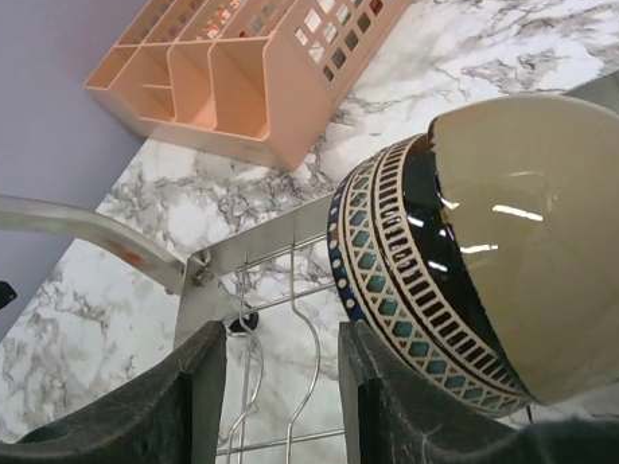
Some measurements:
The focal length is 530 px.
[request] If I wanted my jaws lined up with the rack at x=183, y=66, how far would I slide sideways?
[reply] 10.7 centimeters to the left.
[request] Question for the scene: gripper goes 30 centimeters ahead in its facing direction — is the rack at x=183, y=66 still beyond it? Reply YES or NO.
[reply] YES.
